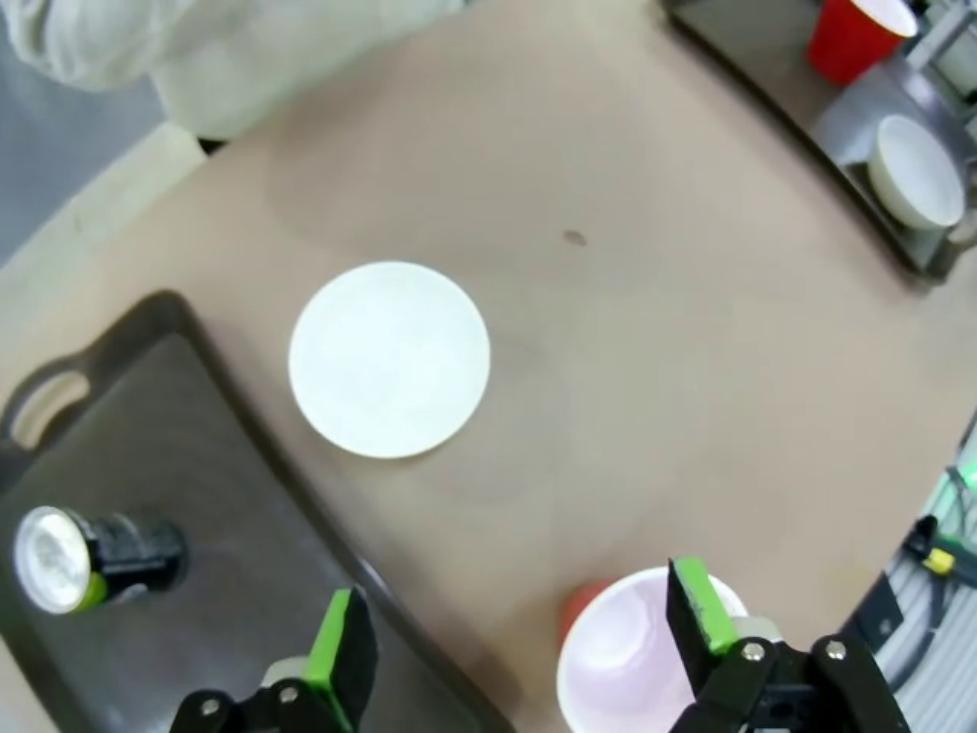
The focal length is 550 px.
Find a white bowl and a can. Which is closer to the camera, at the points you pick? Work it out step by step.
White bowl: at (390, 359), depth ≈ 30.3 cm
Can: at (77, 558), depth ≈ 19.7 cm
Comparison: 19.7 < 30.3
Answer: can
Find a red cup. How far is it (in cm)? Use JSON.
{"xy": [649, 665], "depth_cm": 29.7}
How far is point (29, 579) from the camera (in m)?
0.189
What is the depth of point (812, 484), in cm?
34.9
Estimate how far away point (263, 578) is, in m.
0.308
